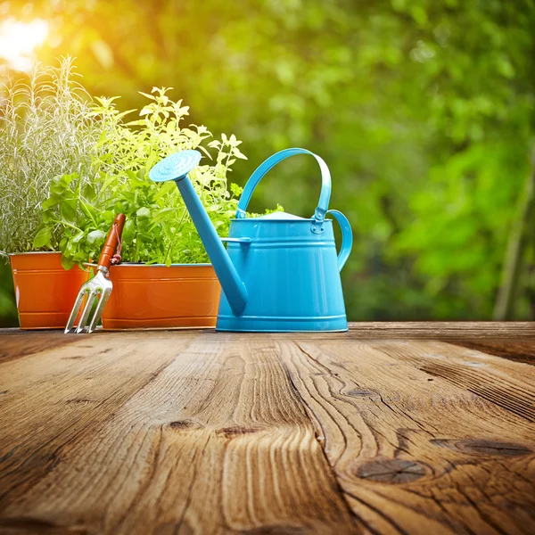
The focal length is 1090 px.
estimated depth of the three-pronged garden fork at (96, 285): 1.885 meters
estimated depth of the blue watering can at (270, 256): 1.954 meters
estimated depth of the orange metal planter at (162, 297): 1.956 meters
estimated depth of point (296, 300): 1.939 meters
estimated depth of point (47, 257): 1.992 meters
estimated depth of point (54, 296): 2.024 meters
